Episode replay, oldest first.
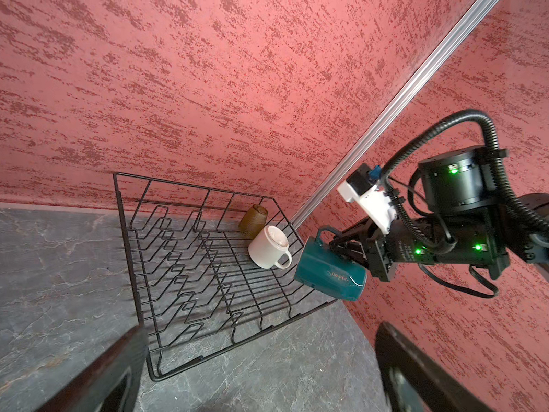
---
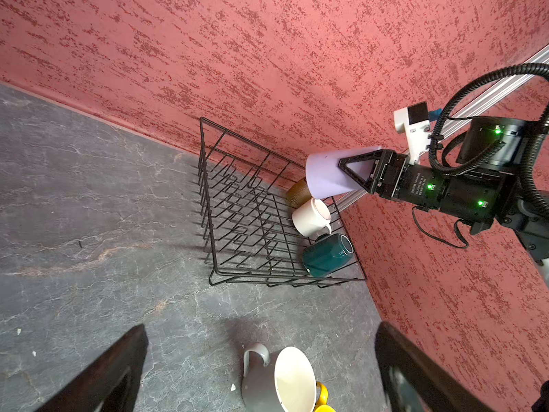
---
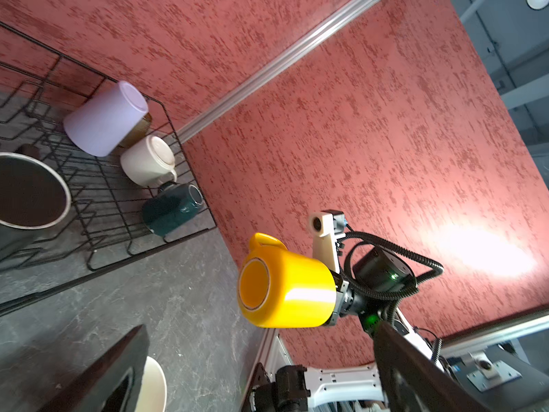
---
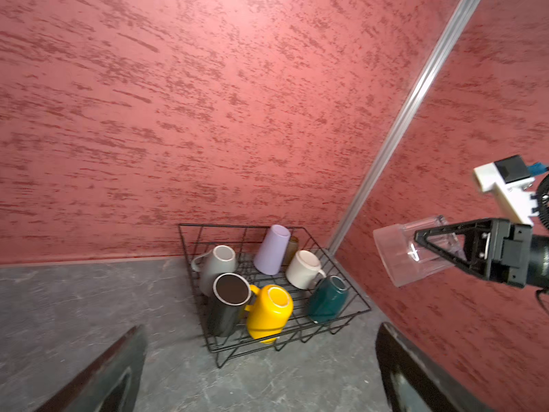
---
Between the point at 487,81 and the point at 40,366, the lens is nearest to the point at 40,366.
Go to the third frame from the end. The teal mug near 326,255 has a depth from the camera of 23 inches.
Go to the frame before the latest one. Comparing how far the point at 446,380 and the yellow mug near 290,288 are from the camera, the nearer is the point at 446,380.
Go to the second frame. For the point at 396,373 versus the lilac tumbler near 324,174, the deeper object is the lilac tumbler near 324,174.
